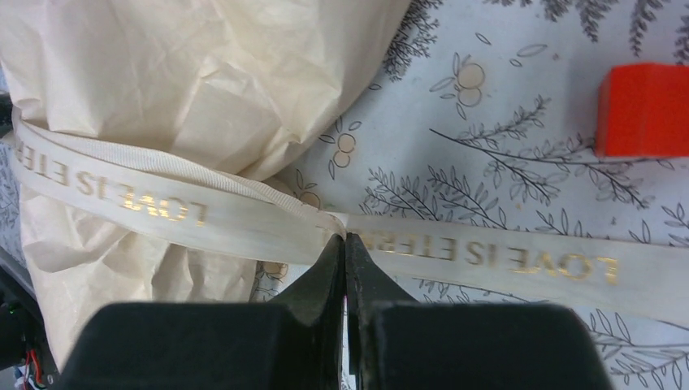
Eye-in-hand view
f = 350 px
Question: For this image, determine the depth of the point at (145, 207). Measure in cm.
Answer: 13.4 cm

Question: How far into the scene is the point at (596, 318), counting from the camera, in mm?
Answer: 124 mm

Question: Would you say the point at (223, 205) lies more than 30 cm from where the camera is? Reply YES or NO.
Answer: NO

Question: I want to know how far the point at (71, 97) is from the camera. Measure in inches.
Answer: 4.7 in

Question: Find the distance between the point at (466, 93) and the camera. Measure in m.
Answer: 0.137 m

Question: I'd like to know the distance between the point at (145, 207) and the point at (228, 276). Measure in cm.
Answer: 5.0 cm

